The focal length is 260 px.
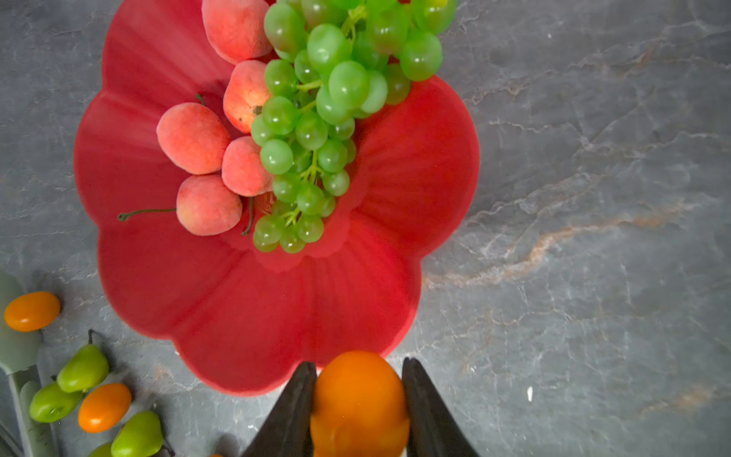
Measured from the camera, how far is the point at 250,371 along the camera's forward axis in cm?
15.7

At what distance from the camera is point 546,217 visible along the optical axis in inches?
6.42

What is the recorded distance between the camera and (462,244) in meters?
0.17

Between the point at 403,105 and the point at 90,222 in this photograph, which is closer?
the point at 403,105

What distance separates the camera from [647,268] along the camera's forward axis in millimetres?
153

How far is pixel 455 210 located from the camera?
0.418 feet

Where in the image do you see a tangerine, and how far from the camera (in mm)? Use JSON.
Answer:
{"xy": [358, 403], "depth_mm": 75}

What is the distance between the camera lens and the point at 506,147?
0.548 feet

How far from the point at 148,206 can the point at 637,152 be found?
1.072 feet

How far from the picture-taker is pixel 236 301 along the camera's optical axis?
0.19 meters

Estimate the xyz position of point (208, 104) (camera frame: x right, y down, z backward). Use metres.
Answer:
(-0.117, -0.090, -0.201)

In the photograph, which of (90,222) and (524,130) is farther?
(90,222)

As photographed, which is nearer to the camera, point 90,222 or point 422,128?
point 422,128

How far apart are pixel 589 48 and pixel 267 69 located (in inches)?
7.66

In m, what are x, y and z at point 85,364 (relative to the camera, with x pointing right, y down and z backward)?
(-0.236, 0.110, -0.220)

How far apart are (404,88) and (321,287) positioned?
12.6 cm

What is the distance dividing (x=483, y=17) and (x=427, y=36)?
0.303ft

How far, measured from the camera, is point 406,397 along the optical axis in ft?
0.27
